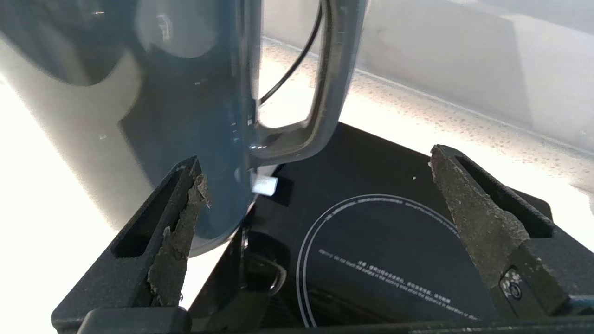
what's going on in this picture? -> a robot gripper's two dark, worn fingers are reaching toward a shiny blue-grey container with a handle, next to a flat black surface with a circle printed on it.
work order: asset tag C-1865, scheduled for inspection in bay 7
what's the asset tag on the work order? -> the asset tag is C-1865.
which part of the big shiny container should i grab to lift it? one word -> handle
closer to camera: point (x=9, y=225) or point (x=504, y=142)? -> point (x=9, y=225)
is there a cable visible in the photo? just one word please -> yes
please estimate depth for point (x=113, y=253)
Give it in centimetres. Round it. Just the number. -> 7
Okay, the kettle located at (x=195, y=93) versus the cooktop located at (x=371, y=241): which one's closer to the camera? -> kettle
